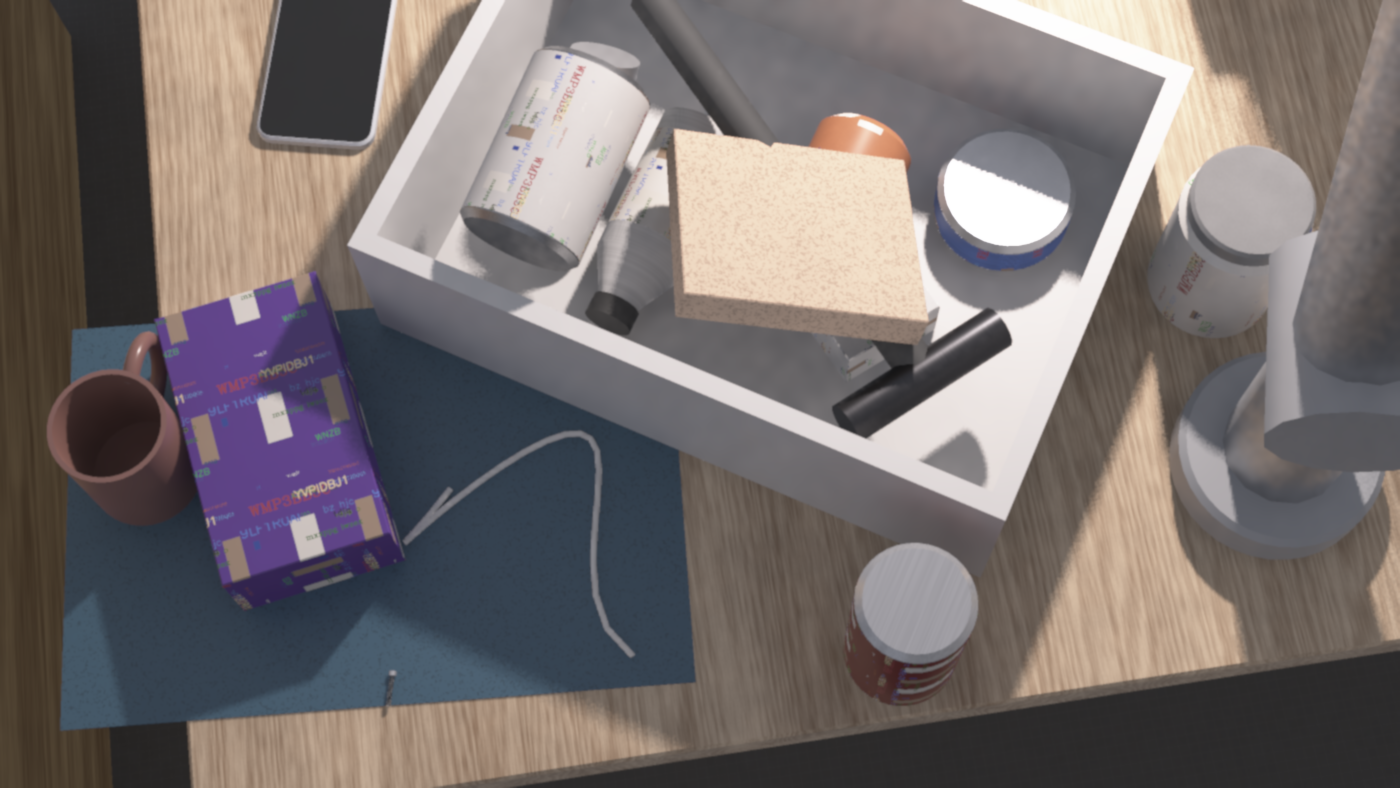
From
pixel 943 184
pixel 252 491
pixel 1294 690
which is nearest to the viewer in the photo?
pixel 252 491

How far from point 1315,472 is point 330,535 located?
1.820ft

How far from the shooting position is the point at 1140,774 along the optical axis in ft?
6.03

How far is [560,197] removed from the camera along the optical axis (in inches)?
45.58

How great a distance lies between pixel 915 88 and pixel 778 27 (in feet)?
0.32

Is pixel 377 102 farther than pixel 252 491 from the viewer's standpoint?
Yes

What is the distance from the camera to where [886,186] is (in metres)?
1.24

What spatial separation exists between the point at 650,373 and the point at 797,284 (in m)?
0.10

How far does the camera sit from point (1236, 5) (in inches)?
53.87

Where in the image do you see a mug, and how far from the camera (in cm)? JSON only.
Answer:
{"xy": [121, 436], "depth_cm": 127.3}

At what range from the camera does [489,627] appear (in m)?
1.23

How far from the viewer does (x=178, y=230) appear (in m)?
1.32

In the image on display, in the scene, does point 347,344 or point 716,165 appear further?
point 347,344

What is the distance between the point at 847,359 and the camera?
124.5cm

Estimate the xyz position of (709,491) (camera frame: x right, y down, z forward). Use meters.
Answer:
(0.006, 0.059, 1.261)

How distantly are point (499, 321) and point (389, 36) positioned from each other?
27.0cm

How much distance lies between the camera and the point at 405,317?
4.152 ft

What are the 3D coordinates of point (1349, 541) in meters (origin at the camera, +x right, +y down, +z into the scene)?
(0.387, 0.088, 1.245)
